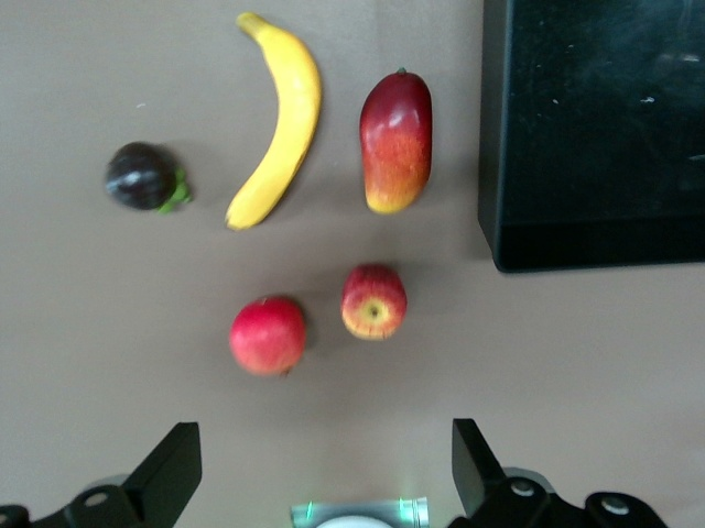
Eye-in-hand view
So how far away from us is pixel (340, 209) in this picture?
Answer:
The depth is 43.2 cm.
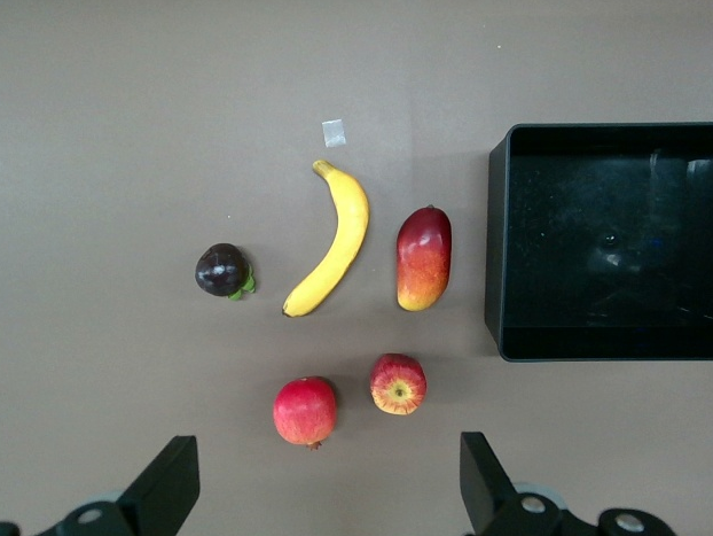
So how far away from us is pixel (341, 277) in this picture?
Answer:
The depth is 52.3 cm.
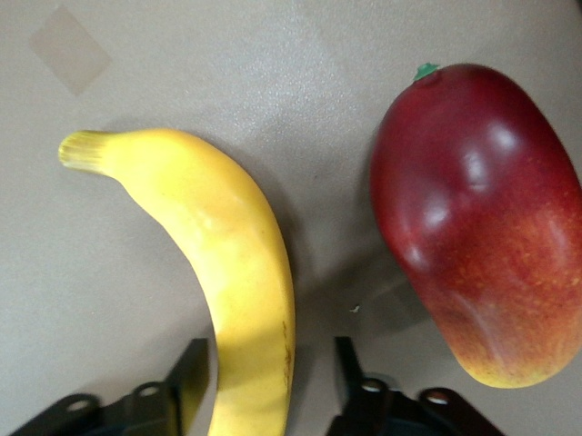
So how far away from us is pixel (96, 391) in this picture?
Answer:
The depth is 18.2 cm.
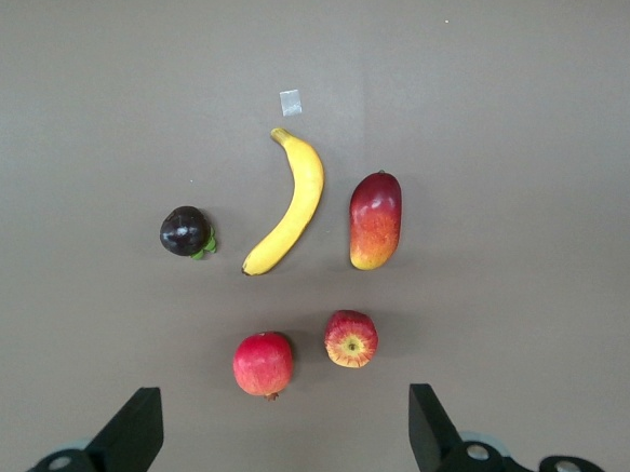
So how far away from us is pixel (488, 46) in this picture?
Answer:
The depth is 51.4 cm.
